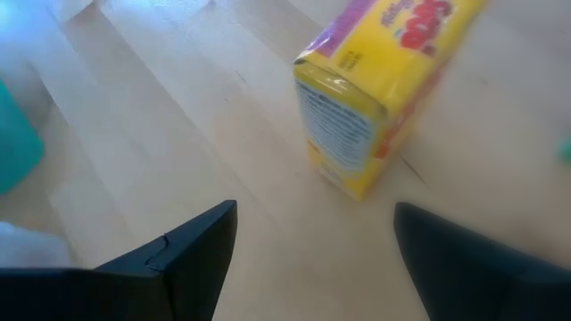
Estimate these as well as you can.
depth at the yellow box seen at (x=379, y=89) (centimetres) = 9.3
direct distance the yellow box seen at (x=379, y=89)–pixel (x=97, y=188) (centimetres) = 25.4
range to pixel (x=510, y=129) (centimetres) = 20.2
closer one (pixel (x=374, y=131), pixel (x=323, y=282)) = pixel (x=374, y=131)
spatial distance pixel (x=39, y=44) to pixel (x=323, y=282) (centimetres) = 39.5
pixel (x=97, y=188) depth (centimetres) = 24.9
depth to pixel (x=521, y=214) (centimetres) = 18.4
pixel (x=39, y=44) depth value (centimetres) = 32.4
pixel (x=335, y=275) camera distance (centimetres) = 19.3
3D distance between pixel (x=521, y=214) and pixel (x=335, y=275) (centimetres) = 12.7
